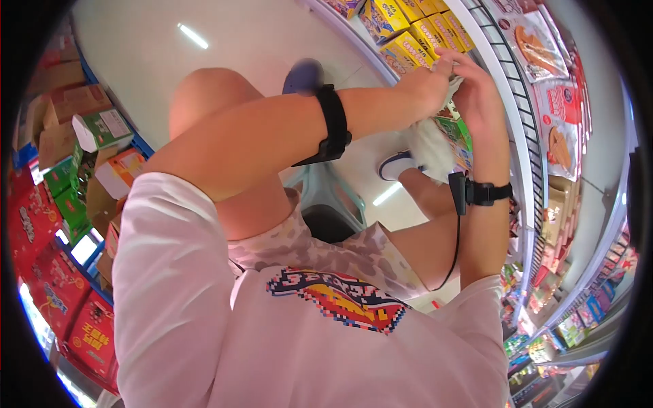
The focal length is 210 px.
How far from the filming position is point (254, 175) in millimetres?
181

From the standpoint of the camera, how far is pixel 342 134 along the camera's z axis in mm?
192

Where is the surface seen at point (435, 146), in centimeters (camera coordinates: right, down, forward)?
(15.9, -7.8, 26.6)

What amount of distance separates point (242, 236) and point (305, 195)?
33.5 centimetres

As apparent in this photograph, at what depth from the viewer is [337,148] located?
0.208 m

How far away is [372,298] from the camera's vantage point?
0.295 meters

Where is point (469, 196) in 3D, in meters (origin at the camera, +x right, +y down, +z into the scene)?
(0.235, -0.007, 0.282)

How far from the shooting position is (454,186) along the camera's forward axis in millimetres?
296

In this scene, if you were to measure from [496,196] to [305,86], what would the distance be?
63.4 centimetres

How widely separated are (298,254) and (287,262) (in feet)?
0.106

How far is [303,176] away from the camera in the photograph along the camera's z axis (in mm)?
698

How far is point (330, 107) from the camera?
0.174 m

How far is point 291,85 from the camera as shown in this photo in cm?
62.1

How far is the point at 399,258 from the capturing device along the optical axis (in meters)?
0.405

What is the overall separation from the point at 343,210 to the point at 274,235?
299 millimetres

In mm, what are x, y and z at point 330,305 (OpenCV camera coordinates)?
(7, 126, 228)
